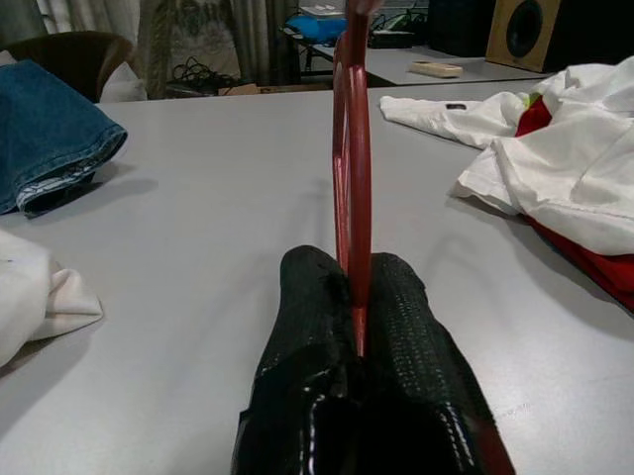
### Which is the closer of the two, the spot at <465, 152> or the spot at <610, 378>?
The spot at <610, 378>

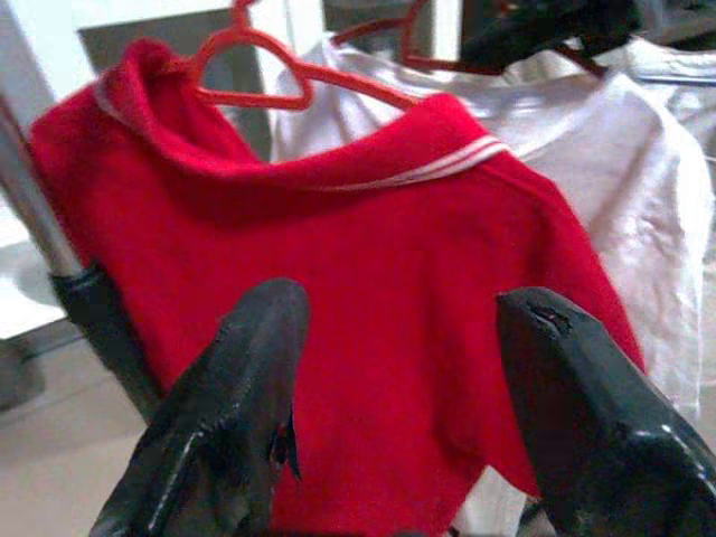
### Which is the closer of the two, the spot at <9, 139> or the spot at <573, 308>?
The spot at <573, 308>

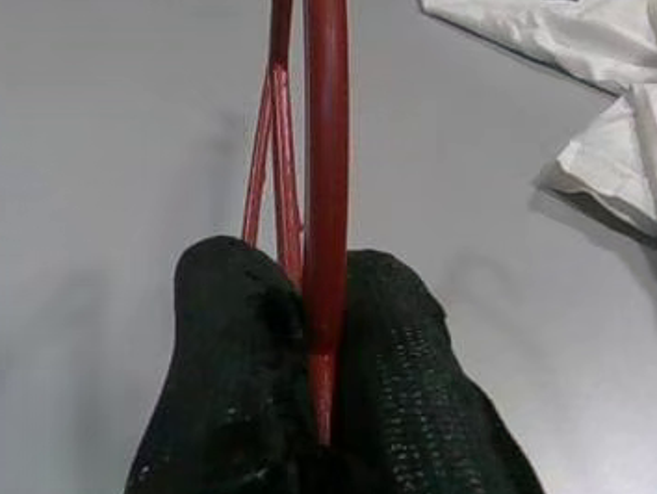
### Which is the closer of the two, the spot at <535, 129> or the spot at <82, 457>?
The spot at <82, 457>

